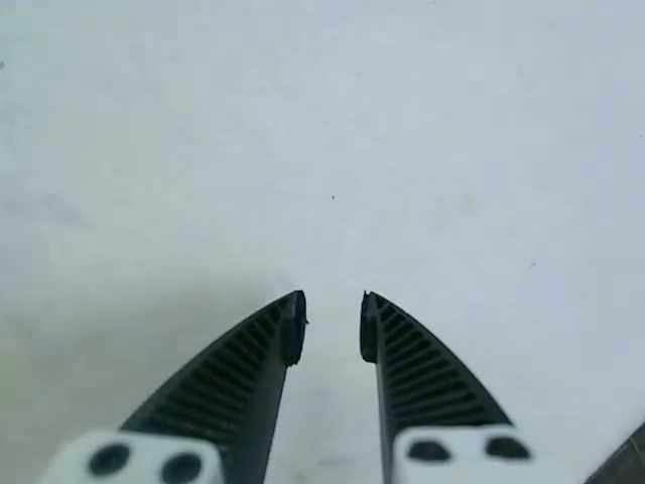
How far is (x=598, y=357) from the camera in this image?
0.211 m

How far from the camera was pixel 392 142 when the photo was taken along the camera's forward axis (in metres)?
0.177

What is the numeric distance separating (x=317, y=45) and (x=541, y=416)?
0.597 ft

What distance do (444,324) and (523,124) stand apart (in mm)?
91

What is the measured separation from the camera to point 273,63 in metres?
0.165

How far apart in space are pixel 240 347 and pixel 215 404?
0.019m

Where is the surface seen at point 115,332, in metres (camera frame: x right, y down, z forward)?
(-0.073, 0.030, 0.155)

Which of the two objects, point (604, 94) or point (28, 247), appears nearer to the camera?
point (28, 247)

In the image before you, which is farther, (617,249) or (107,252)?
(617,249)

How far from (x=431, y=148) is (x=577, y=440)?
0.149 meters

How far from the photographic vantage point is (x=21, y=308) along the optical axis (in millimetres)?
147

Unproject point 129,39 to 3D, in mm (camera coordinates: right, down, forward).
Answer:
(-67, -68, 152)

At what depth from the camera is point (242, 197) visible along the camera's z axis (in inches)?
6.41

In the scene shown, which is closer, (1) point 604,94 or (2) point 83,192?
(2) point 83,192

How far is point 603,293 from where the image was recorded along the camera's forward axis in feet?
0.693

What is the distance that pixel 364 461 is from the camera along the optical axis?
0.591 ft

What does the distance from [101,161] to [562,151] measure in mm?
186

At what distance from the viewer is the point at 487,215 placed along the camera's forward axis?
19.0cm

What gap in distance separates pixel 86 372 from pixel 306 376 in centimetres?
7.6

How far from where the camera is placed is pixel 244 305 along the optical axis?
166 millimetres

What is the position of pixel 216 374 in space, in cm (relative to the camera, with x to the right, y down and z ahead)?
(-2.5, 2.9, 9.9)
